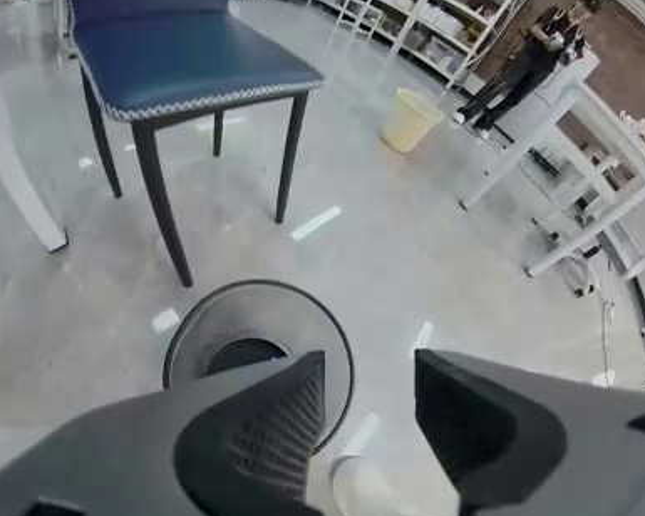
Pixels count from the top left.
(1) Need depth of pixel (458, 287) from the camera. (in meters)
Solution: ~0.842 m.
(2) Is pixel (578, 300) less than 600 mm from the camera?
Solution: No.
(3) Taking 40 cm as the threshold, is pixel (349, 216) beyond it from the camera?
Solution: Yes.
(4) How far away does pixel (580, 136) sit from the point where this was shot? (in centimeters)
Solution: ~212.1 cm.
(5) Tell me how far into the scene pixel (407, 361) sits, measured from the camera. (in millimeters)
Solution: ~646 mm.
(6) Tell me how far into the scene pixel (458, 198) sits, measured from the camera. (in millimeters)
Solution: ~1168 mm.
